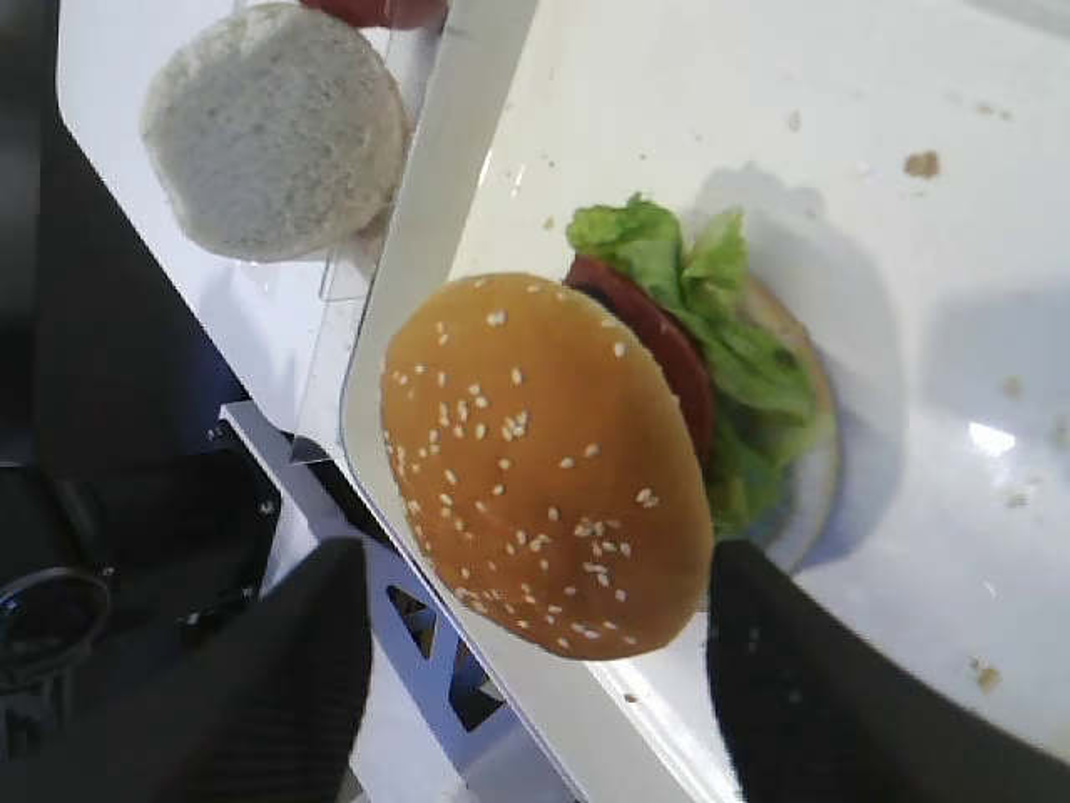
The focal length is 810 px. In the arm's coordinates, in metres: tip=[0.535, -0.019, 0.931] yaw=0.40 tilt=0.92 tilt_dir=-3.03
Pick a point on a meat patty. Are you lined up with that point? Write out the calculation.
Meat patty: pixel (592, 276)
Spot straight below the gripper: (893, 486)
Gap right in the picture ≈ -0.048 m
Gap up in the picture ≈ 0.045 m
Picture right, in the arm's axes = (cos(yaw), sin(yaw)) = (cos(0.40), sin(0.40)) = (0.921, 0.389)
Picture up, in the arm's axes = (-sin(yaw), cos(yaw)) = (-0.389, 0.921)
Move = gap right × picture right + gap up × picture up = -0.048 × (0.921, 0.389) + 0.045 × (-0.389, 0.921) = (-0.062, 0.023) m
Goal = tip + move = (0.535, -0.019) + (-0.062, 0.023) = (0.473, 0.004) m
Length of the move = √((-0.062)² + 0.023²) = 0.066 m
Lined up (within 0.02 m)? 0.066 ≥ 0.02, so no
